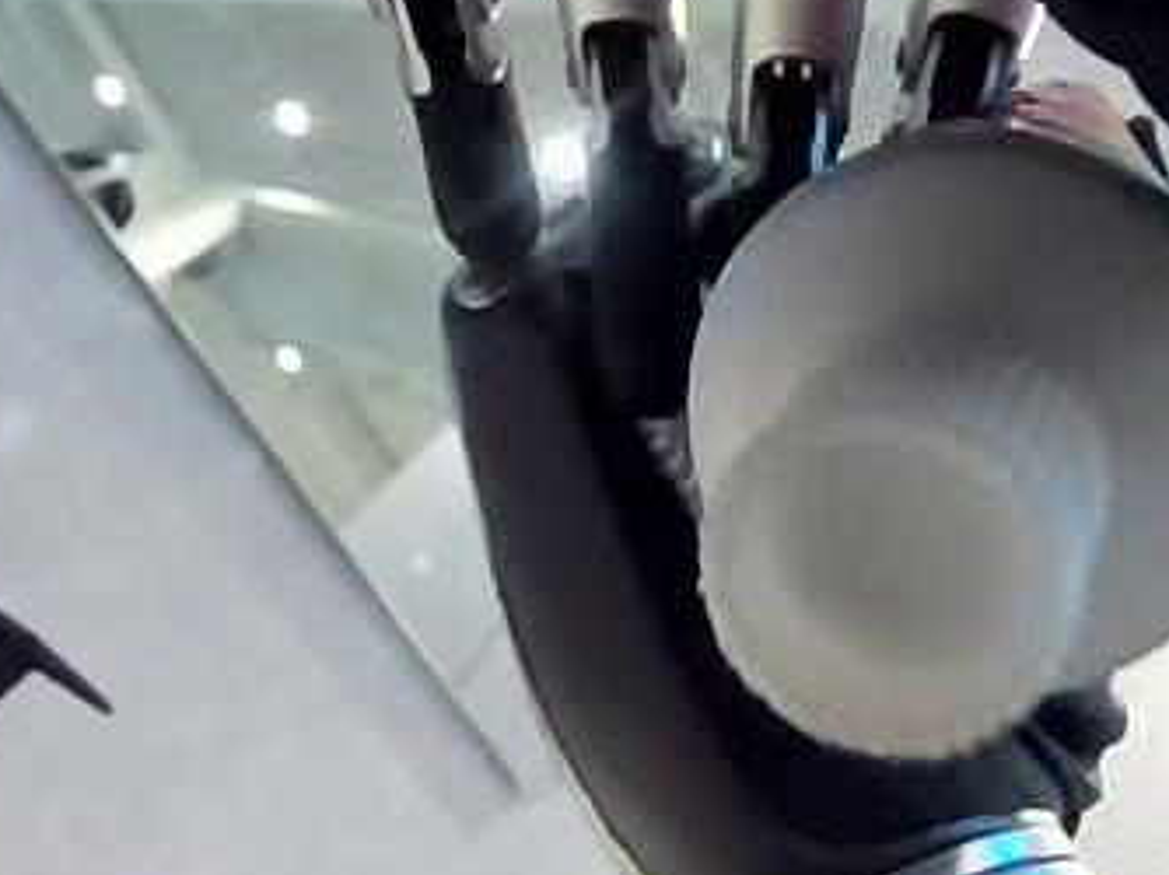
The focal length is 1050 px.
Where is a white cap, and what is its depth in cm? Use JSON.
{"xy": [974, 435], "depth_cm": 7.0}
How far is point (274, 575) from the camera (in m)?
0.492
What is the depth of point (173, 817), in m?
0.469
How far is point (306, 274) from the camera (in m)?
0.479
